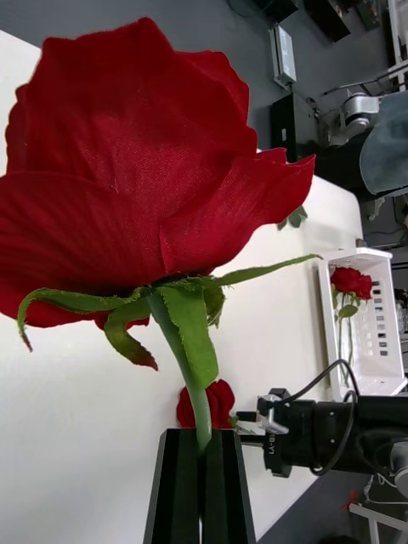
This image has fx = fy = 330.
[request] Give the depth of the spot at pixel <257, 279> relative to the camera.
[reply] 0.65 m
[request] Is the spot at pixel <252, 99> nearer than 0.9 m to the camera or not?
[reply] no
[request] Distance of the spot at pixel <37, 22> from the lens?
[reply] 1.21 m
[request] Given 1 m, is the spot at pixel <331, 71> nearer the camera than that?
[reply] no
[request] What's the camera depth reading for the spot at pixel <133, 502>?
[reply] 0.40 m
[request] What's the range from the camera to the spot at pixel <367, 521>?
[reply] 2.45 m
